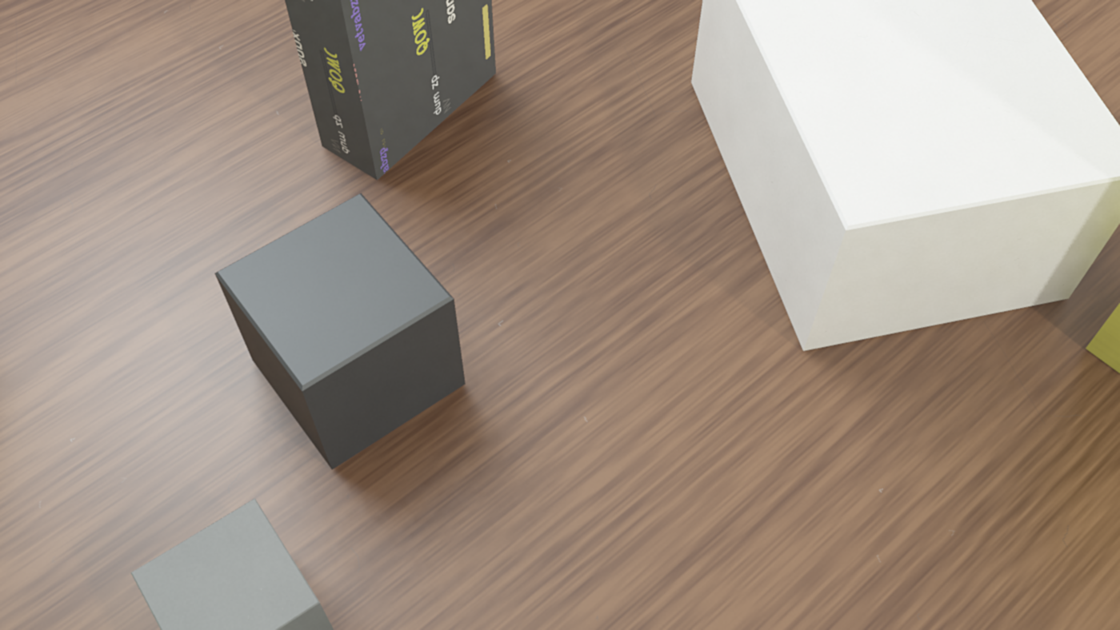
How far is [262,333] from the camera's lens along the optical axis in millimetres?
290

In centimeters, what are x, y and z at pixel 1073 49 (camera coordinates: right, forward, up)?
(19.7, 42.1, 10.2)

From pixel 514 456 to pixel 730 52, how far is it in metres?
0.150

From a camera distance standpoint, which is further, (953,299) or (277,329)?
(953,299)

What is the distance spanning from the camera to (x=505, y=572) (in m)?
0.303

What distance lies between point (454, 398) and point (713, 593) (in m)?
0.096

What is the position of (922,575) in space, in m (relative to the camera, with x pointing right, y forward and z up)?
(0.100, 0.303, -0.072)

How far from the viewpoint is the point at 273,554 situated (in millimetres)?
270

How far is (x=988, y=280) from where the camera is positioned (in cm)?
33.3

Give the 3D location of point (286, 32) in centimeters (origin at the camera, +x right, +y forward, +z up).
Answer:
(-10.6, 42.4, 10.9)

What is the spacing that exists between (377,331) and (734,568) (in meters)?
0.118

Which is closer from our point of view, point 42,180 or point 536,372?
point 536,372

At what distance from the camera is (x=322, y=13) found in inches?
12.91

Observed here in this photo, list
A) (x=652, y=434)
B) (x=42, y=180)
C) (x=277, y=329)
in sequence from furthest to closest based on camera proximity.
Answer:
(x=42, y=180)
(x=652, y=434)
(x=277, y=329)

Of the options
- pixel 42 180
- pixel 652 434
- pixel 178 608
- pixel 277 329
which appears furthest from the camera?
pixel 42 180

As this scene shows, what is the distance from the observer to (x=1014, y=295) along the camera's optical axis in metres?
0.344

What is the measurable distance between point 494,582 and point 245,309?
0.330ft

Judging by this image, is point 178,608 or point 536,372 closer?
point 178,608

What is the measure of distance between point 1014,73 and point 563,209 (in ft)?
0.482

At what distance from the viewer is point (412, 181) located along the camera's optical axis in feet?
1.254

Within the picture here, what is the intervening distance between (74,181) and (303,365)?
0.503ft

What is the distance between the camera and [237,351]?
34.3cm

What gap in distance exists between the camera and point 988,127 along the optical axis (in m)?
0.313
